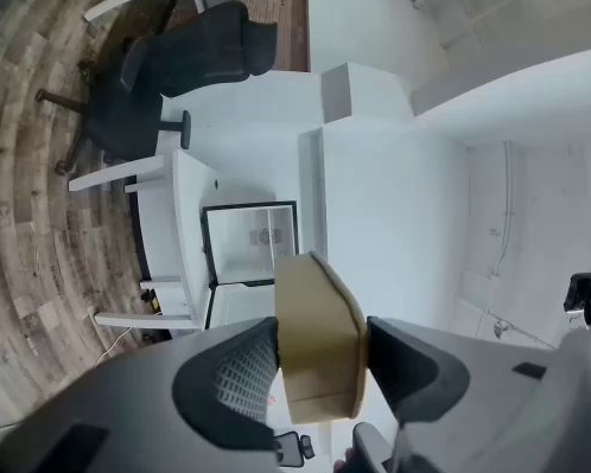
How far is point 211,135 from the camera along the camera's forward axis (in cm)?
108.8

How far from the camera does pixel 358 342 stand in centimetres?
9.3

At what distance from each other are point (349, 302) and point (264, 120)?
3.932 feet

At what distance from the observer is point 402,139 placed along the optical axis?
1.149 metres

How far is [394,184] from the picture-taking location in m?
1.213

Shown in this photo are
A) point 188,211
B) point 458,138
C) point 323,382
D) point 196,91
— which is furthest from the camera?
point 458,138

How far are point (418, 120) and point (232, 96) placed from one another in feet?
4.245

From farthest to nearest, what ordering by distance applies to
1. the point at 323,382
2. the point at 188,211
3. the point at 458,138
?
1. the point at 458,138
2. the point at 188,211
3. the point at 323,382

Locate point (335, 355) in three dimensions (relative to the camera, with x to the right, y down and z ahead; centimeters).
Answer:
(2.2, 7.2, 9.5)

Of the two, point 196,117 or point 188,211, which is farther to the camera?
point 196,117

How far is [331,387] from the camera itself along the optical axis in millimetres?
97

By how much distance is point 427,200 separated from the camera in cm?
128.2

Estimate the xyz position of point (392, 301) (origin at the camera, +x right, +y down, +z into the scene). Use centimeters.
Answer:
(86.8, 60.6, 143.5)

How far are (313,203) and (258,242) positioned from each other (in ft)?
1.678

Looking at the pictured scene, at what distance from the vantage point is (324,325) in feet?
0.329

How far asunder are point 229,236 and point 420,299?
5.949 ft

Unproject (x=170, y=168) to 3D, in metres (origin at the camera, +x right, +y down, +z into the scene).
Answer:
(-0.515, -0.269, 0.639)

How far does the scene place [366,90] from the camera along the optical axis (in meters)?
0.884

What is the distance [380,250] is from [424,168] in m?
0.806

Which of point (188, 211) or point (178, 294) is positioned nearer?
point (188, 211)

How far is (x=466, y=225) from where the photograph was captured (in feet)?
4.613

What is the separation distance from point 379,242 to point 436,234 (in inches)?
25.72

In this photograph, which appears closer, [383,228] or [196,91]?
[196,91]
